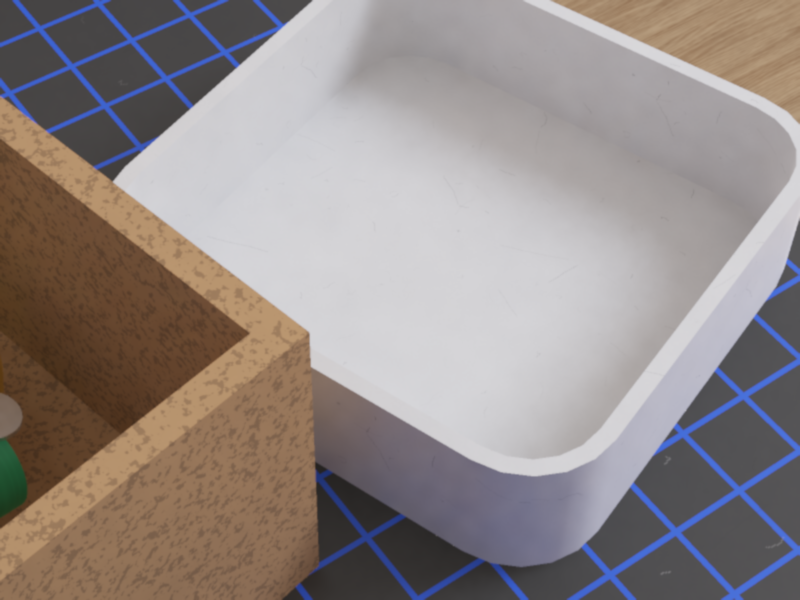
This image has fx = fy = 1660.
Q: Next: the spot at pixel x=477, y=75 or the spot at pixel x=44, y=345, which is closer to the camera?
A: spot at pixel x=44, y=345
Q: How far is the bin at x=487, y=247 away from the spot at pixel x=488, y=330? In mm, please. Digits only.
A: 39
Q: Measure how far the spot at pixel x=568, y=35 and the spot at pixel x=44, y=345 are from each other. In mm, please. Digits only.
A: 226
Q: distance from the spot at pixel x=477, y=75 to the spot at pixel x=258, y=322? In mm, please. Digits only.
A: 259
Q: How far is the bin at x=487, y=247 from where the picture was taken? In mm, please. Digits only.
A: 614
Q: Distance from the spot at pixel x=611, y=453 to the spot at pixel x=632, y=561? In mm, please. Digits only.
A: 49
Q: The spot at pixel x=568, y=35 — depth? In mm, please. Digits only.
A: 626
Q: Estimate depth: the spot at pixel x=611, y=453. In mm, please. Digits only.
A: 505
